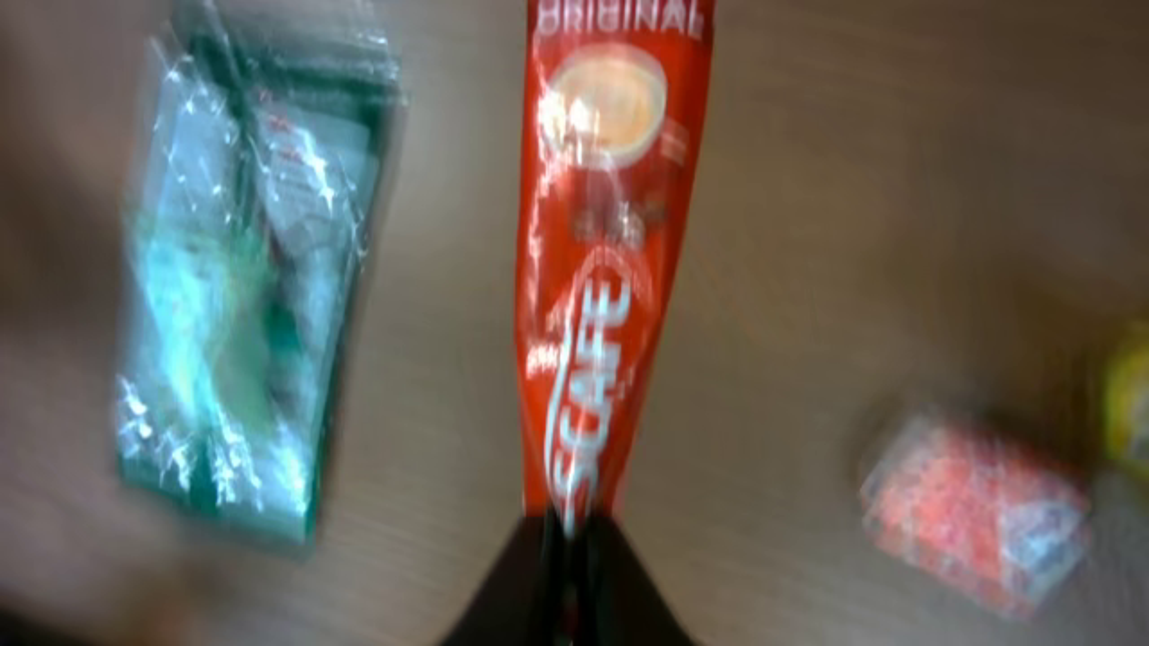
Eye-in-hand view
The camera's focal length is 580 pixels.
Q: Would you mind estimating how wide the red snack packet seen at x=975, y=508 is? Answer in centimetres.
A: In reality, the red snack packet seen at x=975, y=508 is 10 cm wide.
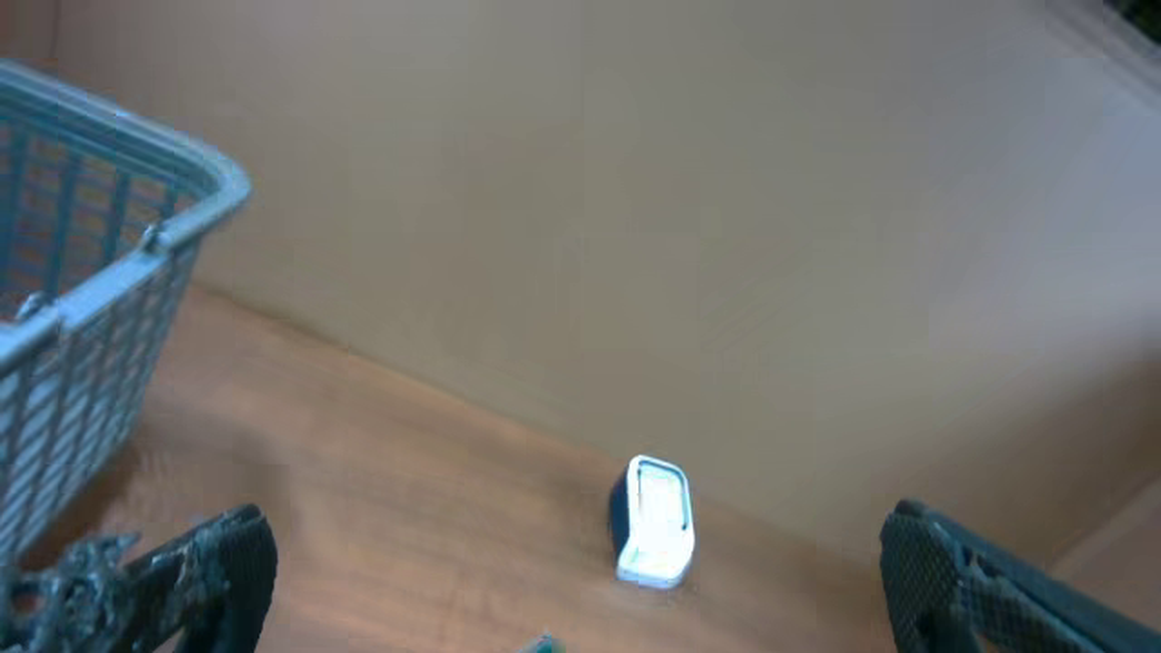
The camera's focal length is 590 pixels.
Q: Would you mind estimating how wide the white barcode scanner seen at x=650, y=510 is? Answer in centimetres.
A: In reality, the white barcode scanner seen at x=650, y=510 is 10 cm wide.
